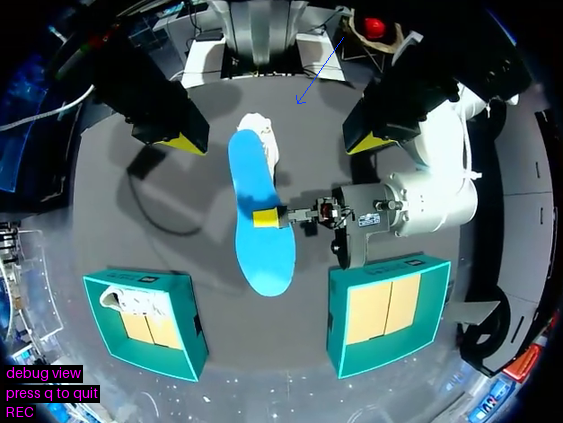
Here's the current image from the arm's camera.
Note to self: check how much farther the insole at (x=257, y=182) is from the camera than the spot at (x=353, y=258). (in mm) 40 mm
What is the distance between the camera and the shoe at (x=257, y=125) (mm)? 439 mm
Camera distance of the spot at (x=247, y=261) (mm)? 273 mm
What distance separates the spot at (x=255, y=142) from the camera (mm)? 264 mm
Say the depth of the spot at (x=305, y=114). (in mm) 516 mm
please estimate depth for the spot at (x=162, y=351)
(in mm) 420 mm
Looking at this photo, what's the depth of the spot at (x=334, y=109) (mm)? 523 mm
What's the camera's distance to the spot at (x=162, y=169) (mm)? 482 mm
